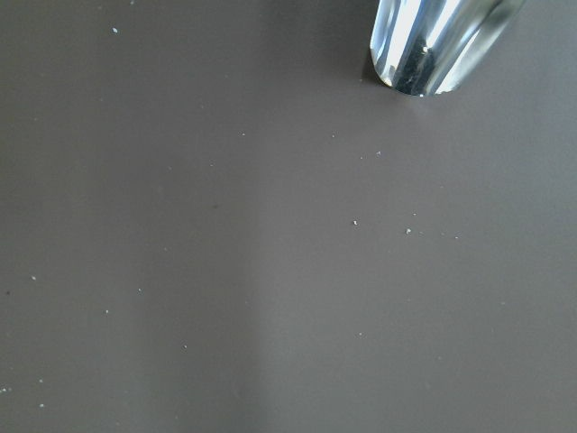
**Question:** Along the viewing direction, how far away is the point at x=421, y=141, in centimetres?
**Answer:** 31.0

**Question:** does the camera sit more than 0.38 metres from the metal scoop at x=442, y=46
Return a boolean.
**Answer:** false

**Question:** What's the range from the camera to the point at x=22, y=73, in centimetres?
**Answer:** 30.9

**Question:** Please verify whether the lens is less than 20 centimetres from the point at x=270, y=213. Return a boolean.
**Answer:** false

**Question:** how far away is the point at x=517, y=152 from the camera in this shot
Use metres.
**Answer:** 0.310

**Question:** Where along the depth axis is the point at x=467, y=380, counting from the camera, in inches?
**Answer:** 13.0

